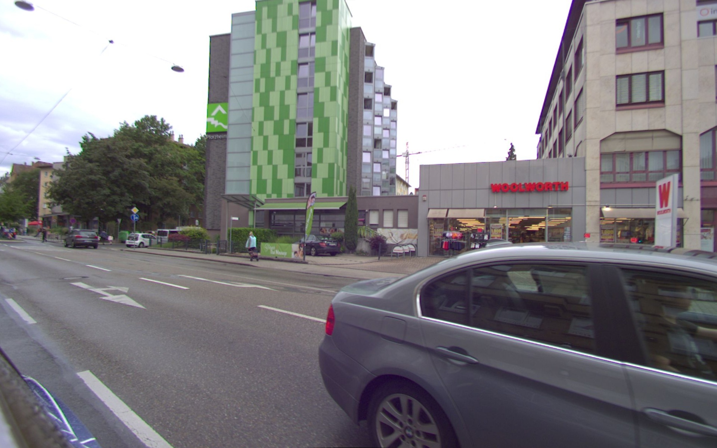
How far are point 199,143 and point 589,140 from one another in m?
69.3

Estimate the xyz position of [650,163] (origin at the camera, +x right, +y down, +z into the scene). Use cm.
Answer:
(1550, -302, 1943)

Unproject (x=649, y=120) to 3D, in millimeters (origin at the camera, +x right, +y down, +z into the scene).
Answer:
(15278, -5161, 19224)

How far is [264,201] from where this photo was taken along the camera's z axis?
31106 millimetres

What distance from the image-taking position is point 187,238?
110ft

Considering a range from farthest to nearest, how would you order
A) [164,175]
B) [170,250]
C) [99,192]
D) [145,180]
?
[164,175]
[145,180]
[99,192]
[170,250]

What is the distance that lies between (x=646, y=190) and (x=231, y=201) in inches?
1101

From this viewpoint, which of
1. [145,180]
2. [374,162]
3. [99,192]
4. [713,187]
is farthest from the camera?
[145,180]

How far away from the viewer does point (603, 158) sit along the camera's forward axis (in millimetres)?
20315

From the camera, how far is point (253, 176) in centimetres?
3390

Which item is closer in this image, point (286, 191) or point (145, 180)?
point (286, 191)

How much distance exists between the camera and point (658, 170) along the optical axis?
63.1 ft

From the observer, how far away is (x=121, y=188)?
159 ft

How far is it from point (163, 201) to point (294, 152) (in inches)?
1251

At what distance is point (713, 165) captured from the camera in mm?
18307

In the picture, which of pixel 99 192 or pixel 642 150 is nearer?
pixel 642 150

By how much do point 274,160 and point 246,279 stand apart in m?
22.7

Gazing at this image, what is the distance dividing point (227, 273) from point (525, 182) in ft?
54.7

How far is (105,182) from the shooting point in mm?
47995

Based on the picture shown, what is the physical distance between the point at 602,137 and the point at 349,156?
68.1 feet

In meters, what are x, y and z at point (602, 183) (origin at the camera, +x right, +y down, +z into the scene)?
(13.39, -2.02, 19.95)

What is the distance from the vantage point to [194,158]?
68.2m

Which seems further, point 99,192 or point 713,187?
point 99,192
